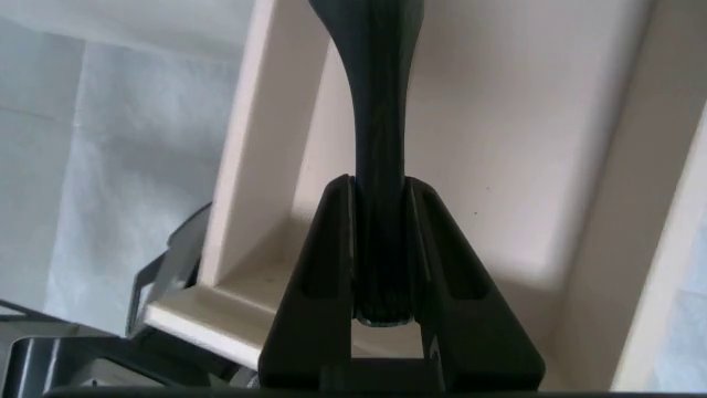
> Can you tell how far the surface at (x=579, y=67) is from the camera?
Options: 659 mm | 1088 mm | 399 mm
399 mm
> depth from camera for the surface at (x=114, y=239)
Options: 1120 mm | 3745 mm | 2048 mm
1120 mm
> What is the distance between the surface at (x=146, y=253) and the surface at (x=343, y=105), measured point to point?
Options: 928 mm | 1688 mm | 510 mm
928 mm
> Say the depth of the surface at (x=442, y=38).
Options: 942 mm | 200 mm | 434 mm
434 mm
